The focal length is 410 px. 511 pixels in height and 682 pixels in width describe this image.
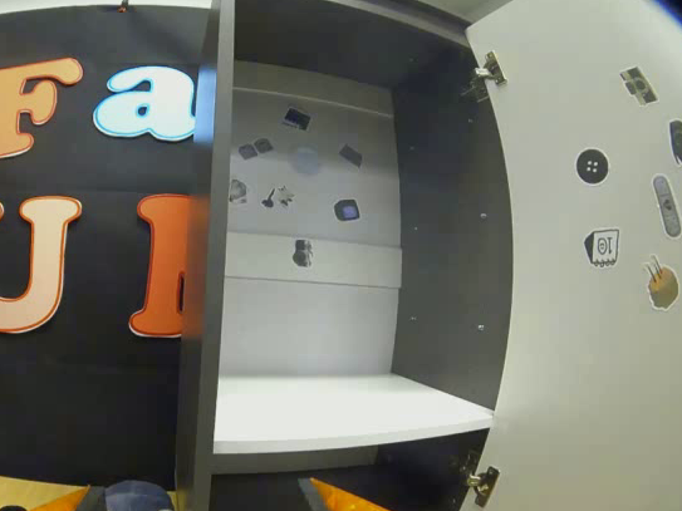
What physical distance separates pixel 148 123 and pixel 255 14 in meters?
0.404

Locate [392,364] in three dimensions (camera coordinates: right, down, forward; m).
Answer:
(0.101, 0.217, 0.714)

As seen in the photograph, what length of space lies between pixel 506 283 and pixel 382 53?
1.532 ft

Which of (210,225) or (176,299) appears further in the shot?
(176,299)

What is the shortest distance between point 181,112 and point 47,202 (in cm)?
36.6

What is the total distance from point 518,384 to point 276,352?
1.249ft

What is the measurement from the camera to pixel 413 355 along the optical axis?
2.187ft

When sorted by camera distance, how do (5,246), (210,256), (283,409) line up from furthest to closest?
(5,246) > (283,409) > (210,256)

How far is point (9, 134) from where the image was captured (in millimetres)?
613

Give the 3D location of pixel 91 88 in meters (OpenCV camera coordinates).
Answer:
(-0.500, -0.448, 0.704)

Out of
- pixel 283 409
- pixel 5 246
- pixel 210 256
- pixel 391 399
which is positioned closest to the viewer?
pixel 210 256

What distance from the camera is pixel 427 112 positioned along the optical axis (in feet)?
2.262

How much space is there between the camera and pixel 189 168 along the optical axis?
0.768 m

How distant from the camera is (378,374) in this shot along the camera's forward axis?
69.1cm

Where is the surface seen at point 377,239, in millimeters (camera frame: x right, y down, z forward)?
(67, -34, 734)

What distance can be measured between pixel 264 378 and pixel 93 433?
0.396 meters

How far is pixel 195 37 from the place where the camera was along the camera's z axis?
32.96 inches

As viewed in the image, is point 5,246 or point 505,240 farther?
point 5,246

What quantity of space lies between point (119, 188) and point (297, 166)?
13.76 inches

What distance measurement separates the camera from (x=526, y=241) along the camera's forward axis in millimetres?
463

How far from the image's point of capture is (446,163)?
2.115 feet

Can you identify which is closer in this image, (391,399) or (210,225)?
(210,225)

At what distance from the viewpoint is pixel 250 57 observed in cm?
66.6
